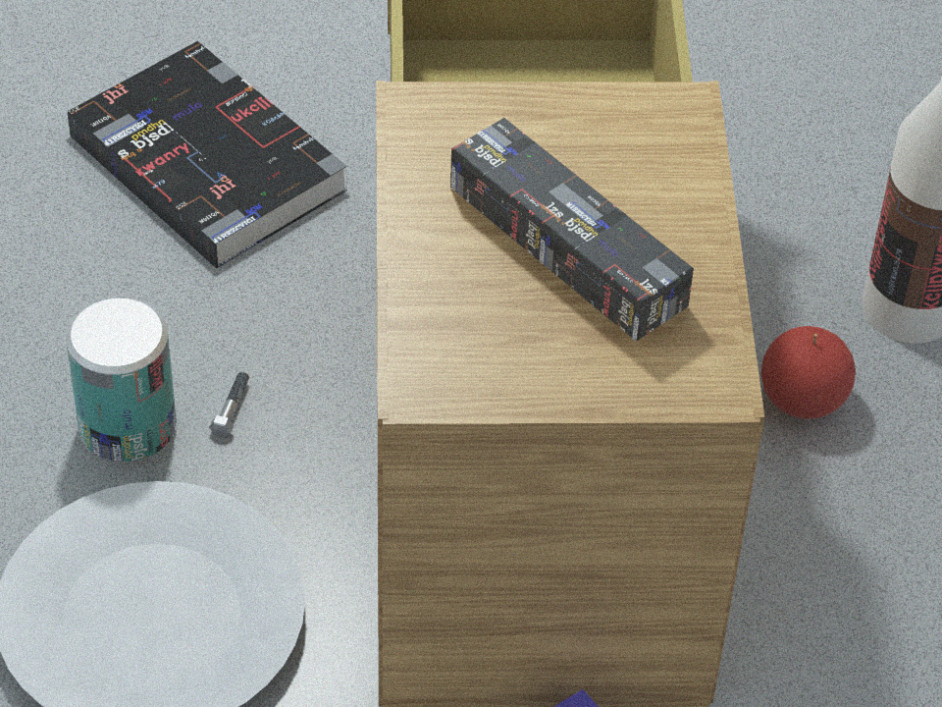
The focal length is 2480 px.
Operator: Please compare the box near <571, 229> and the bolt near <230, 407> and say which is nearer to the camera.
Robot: The box.
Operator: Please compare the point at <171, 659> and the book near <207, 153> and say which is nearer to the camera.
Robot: The point at <171, 659>.
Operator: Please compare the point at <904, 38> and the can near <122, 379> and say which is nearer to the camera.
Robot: The can near <122, 379>.
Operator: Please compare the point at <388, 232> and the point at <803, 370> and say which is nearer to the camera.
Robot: The point at <388, 232>.
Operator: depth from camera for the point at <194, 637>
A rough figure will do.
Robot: Roughly 176 cm.
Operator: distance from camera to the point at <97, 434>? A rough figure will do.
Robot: Roughly 185 cm.
